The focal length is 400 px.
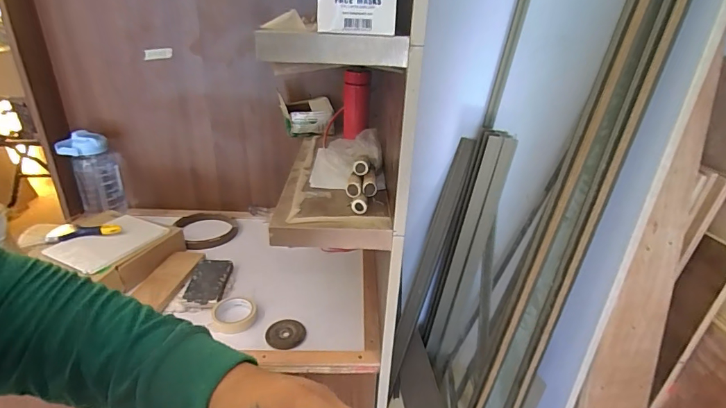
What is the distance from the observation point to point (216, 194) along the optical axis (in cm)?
127.8

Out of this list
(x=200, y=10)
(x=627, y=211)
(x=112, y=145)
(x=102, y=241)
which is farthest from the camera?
(x=112, y=145)

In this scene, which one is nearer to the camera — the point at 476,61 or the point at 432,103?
the point at 476,61

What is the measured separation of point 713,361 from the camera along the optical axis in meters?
0.963

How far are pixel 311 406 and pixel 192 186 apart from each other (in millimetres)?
1149

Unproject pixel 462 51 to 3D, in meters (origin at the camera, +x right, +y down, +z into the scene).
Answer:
(0.362, -0.556, 1.446)

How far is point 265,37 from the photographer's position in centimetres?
52.7

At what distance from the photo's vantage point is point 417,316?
1.360m

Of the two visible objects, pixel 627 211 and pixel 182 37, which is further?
pixel 182 37

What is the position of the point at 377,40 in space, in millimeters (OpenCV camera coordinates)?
(19, -211, 514)

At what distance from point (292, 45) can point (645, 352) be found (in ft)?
3.296

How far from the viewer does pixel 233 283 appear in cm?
98.3

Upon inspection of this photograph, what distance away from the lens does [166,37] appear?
110.5 centimetres

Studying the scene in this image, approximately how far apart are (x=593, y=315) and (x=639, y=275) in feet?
0.441

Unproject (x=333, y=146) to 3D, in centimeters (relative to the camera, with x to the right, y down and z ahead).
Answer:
(-6.5, -12.6, 87.5)

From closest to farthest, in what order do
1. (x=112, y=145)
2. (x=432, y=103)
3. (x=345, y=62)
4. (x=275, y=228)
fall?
1. (x=345, y=62)
2. (x=275, y=228)
3. (x=112, y=145)
4. (x=432, y=103)

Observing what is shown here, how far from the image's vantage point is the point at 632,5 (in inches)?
24.09

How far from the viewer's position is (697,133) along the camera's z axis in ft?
2.630

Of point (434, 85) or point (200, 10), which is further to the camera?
point (434, 85)

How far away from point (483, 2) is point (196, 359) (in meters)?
1.298

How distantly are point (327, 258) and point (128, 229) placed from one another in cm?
52.0

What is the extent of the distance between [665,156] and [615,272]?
0.251 m

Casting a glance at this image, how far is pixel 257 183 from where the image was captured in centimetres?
125.5
